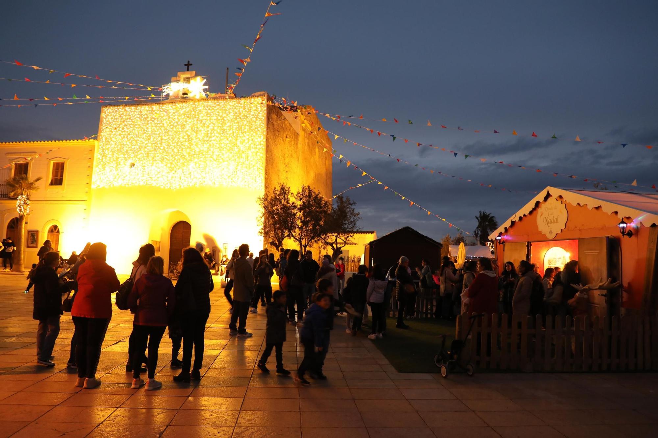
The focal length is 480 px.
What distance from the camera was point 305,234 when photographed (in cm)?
2038

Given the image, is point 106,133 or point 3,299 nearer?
point 3,299

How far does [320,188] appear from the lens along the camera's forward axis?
109 ft

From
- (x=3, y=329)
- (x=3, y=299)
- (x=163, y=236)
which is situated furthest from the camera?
(x=163, y=236)

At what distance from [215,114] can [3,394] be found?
18.1 metres

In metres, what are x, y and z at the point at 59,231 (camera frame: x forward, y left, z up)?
(23.78, 13.30, -0.60)

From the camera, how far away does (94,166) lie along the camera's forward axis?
2331 cm

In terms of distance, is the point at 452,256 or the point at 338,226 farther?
the point at 452,256

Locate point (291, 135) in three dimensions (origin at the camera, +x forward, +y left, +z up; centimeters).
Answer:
(2512, 193, 436)

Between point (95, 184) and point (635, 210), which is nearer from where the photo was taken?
point (635, 210)

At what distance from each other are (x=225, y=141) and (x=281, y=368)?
1683cm

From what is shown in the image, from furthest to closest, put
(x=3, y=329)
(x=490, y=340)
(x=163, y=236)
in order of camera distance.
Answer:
(x=163, y=236)
(x=3, y=329)
(x=490, y=340)

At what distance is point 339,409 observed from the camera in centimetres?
473

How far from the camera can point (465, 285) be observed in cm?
972

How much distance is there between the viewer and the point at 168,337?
26.8ft

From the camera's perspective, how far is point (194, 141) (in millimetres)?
21828

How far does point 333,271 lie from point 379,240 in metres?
8.25

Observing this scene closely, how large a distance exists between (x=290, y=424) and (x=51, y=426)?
199 cm

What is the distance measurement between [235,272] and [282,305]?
232 cm

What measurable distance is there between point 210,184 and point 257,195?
2.35m

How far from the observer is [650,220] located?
823cm

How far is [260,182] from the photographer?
2086cm

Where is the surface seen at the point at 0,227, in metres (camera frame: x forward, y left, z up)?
(24.69, 16.86, -0.42)
